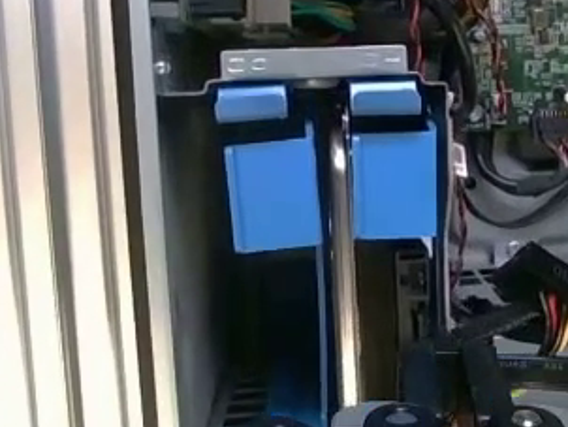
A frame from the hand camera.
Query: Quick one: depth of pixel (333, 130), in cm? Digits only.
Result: 18.7
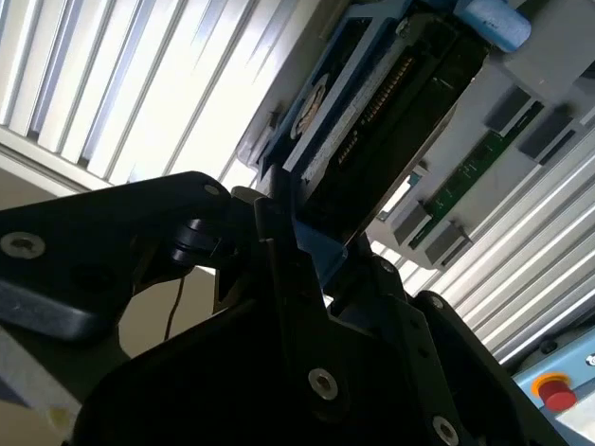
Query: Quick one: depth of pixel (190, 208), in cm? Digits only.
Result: 9.9
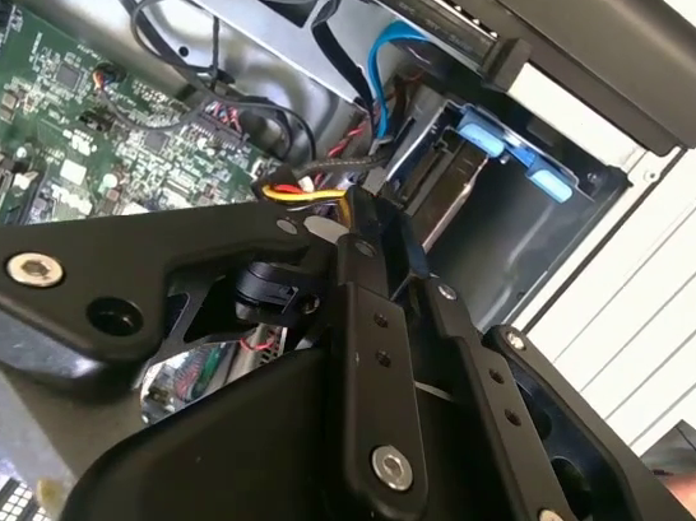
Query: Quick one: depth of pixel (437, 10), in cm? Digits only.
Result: 13.4
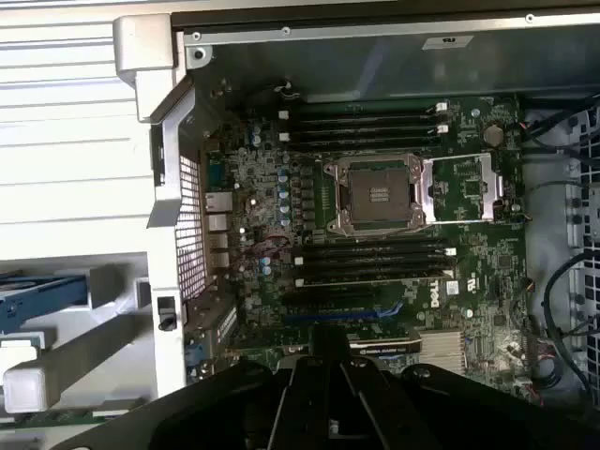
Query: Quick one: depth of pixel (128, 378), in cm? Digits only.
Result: 37.6
